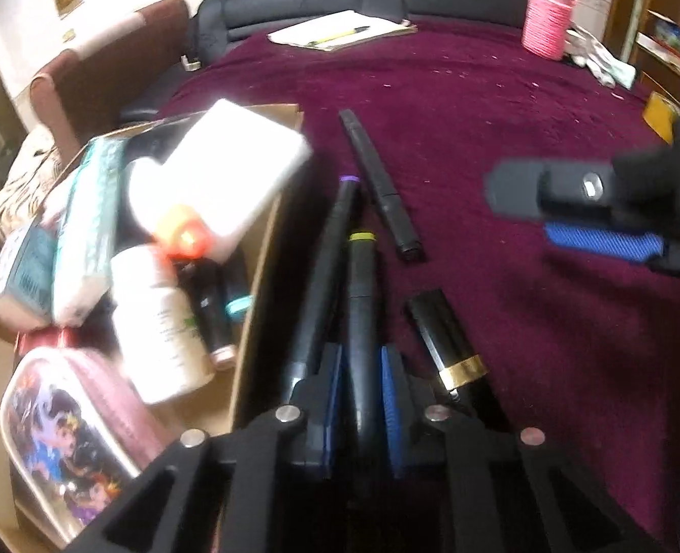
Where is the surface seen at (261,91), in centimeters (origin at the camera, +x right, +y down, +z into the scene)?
(-8.7, -19.6, 28.6)

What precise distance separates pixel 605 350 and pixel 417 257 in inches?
4.59

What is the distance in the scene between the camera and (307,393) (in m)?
0.09

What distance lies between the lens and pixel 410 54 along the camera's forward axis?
13.06 inches

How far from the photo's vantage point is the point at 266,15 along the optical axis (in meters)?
0.98

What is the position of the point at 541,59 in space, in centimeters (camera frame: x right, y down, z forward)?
(33.4, -37.1, 35.0)

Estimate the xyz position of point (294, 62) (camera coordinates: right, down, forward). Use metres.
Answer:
(-0.063, -0.272, 0.329)

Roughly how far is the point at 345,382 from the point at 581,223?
95 millimetres

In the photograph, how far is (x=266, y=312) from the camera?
0.14m

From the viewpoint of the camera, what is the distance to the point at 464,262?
0.504 feet

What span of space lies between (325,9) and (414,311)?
141.8 cm

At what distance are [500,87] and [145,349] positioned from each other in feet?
1.28

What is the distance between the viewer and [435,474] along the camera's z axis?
65 millimetres

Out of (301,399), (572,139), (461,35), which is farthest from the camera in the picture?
(461,35)

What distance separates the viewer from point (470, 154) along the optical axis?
20.2 centimetres

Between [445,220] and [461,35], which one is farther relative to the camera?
[461,35]

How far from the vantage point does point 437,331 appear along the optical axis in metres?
0.12

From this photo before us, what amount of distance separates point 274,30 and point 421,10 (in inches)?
36.56

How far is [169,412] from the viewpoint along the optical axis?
116 mm

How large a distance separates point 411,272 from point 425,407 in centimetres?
8.2

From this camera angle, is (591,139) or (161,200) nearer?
(161,200)

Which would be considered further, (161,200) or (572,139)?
(572,139)

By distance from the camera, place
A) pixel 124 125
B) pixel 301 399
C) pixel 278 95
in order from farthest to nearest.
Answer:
pixel 124 125
pixel 278 95
pixel 301 399
